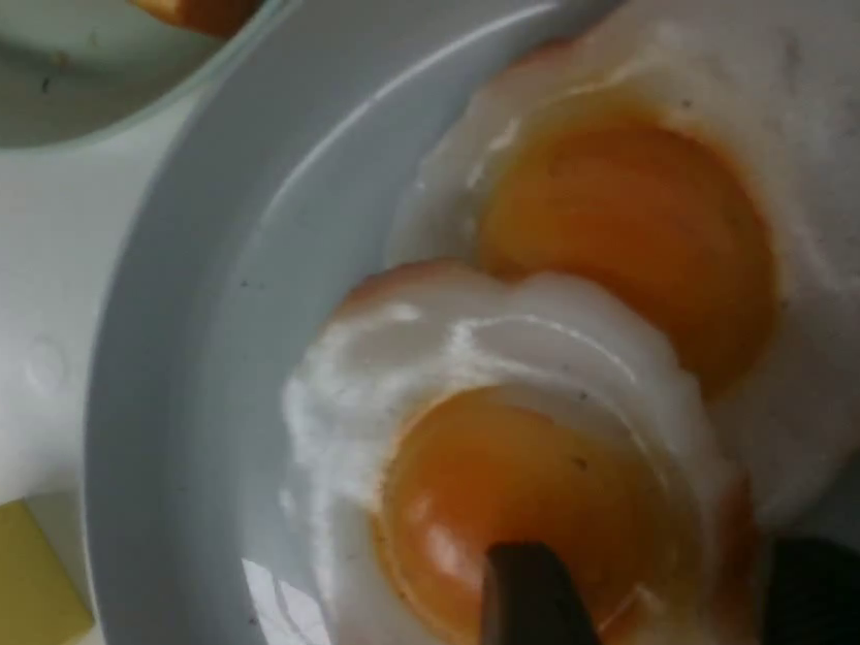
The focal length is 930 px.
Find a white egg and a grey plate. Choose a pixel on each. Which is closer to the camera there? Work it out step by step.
White egg: pixel (441, 339), depth ~ 12.2 cm
Grey plate: pixel (266, 215), depth ~ 15.6 cm
Depths: 12.2 < 15.6
Closer: white egg
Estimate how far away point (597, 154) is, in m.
0.11
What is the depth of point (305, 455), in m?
0.14
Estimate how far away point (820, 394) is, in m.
0.11
